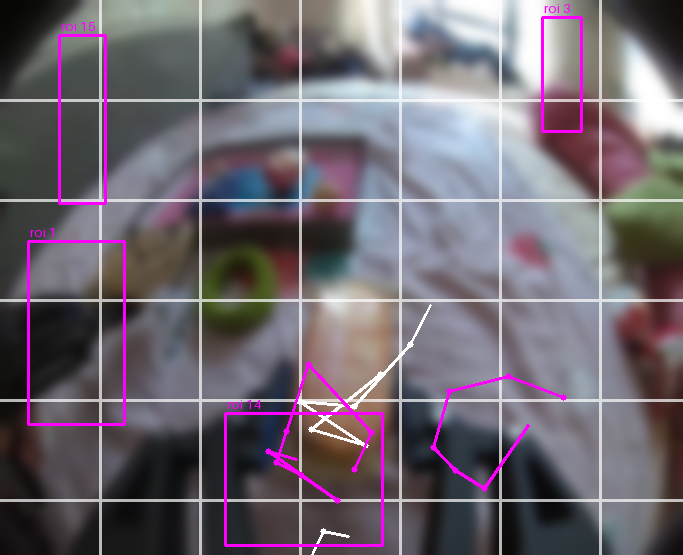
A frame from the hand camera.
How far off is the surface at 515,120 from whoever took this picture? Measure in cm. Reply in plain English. That's 71.9 cm.
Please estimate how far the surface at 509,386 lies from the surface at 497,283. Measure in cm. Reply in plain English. Somewhere around 9.5 cm.
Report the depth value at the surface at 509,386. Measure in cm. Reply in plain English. It's roughly 14.1 cm from the lens.
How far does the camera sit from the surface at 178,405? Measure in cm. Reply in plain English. Approximately 14.3 cm.
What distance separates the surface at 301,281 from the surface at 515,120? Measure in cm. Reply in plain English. 118.1 cm
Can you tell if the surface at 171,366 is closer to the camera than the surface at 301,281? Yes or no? yes
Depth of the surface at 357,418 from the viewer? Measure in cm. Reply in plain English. 8.4 cm.
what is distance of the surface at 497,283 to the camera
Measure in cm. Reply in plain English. I'd estimate 19.9 cm.
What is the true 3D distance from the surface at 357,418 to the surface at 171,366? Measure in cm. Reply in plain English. It's about 15.3 cm.
